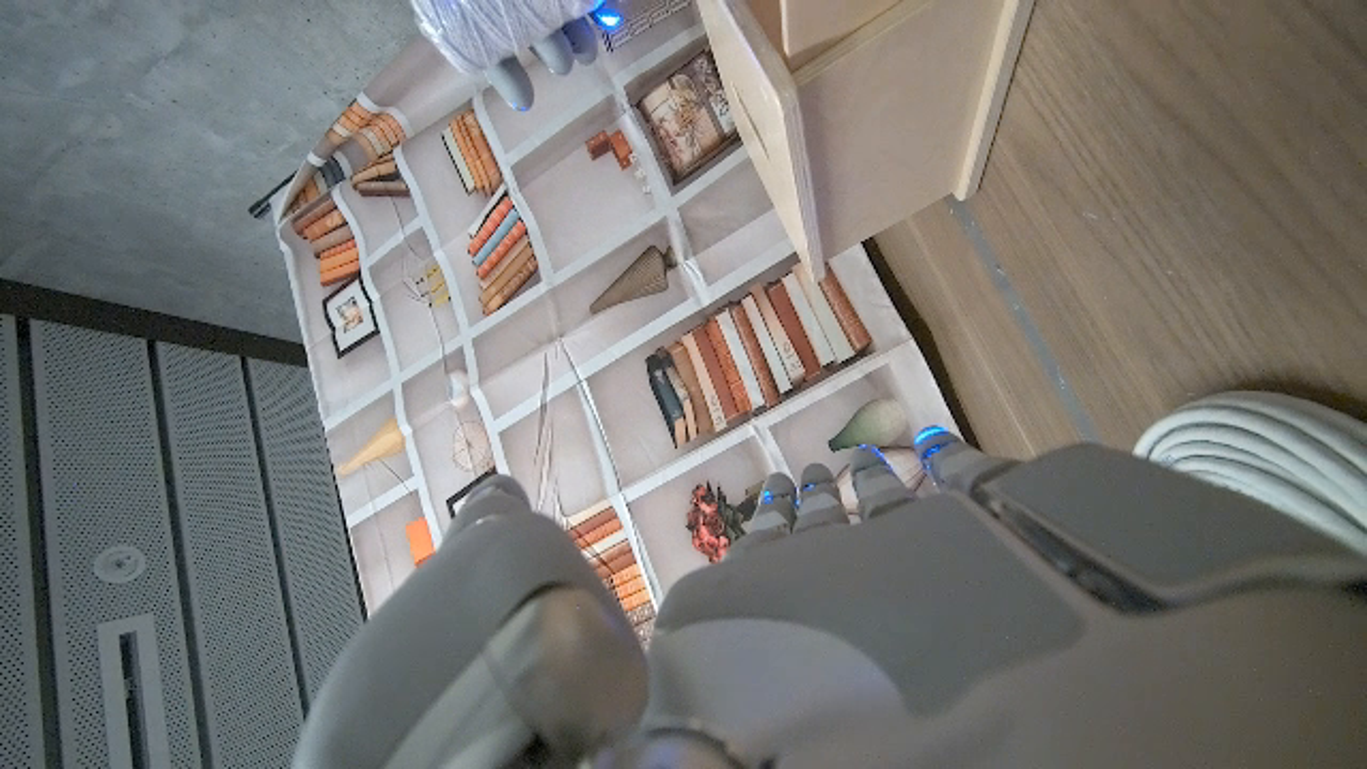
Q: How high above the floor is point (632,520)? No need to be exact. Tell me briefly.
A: It's 0.40 m up.
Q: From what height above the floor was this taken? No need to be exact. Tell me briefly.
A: The camera is at 0.15 m.
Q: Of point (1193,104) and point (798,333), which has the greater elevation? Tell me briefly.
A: It's point (798,333).
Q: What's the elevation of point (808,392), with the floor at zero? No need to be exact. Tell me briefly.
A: It's 0.14 m up.
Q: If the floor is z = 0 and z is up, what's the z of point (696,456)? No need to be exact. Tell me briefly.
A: Its height is 0.29 m.
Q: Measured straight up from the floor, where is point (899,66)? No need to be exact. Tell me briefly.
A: Its height is 0.05 m.
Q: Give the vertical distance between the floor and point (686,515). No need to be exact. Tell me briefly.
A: It's 0.33 m up.
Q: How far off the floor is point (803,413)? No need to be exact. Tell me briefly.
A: It's 0.15 m up.
